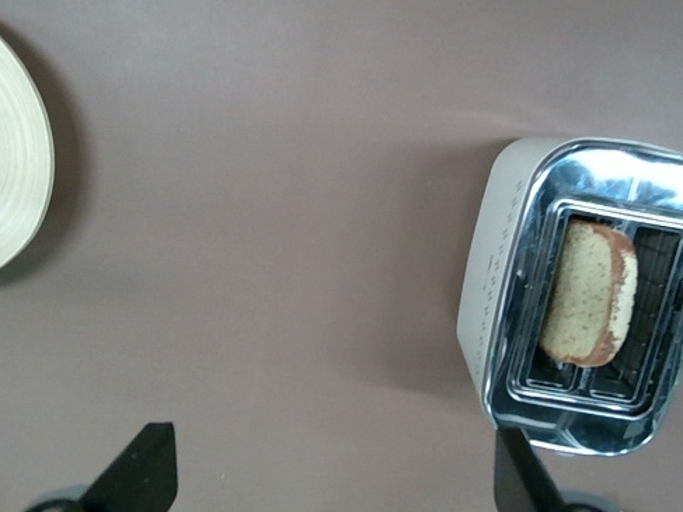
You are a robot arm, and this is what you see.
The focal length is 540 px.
> Range to the surface at column 118, row 63? Roughly is fine.
57 cm
> The surface at column 152, row 344 or the surface at column 533, row 38: which one is farther away from the camera?
the surface at column 152, row 344
> How far away does the surface at column 122, row 226 sit from the point where this was shot? Roughly is fine.
60 cm
> What's the camera's distance to the surface at column 197, row 323? Roughly is fine.
62 cm
> distance from the surface at column 122, row 226 to the surface at column 118, row 63? Roughly is fine.
17 cm
> i need the depth for the surface at column 198, row 220
Roughly is fine.
59 cm
